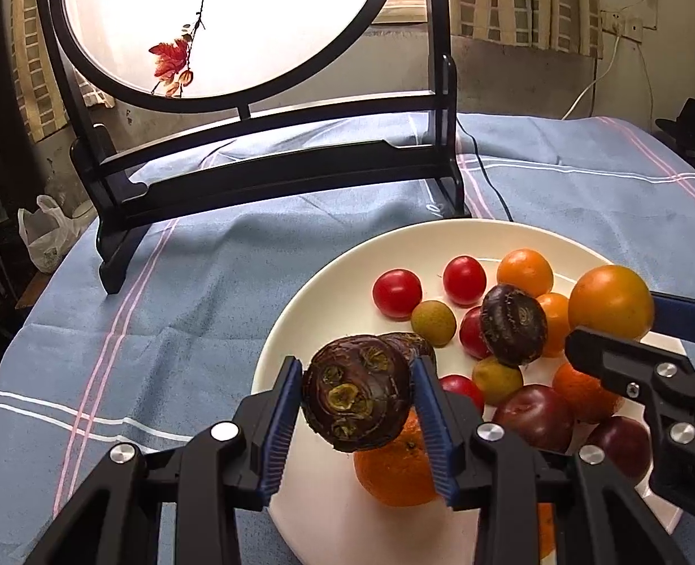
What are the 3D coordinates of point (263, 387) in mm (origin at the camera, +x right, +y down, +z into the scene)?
(-42, 52, 165)

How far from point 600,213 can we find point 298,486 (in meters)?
0.36

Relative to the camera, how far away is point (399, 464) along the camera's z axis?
12.3cm

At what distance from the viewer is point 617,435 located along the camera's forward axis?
0.362ft

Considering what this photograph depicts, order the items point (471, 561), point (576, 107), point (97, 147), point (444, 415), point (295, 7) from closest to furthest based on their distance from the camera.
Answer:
1. point (444, 415)
2. point (471, 561)
3. point (295, 7)
4. point (97, 147)
5. point (576, 107)

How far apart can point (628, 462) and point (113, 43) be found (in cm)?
43.4

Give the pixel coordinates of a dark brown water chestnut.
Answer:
[355, 395]

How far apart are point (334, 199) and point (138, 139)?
999mm

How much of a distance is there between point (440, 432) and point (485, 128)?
468mm

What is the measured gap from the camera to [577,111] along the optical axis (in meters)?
0.79

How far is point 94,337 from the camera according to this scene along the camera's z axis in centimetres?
24.4

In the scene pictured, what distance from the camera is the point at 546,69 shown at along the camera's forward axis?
0.75 metres

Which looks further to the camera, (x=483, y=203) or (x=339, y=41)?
(x=483, y=203)

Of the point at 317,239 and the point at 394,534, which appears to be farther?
the point at 317,239

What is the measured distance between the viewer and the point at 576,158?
367 millimetres

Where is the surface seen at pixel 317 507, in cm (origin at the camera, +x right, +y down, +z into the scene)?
(-1.4, 10.1, 13.2)

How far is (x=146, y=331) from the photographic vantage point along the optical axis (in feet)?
0.80

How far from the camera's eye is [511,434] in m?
0.07
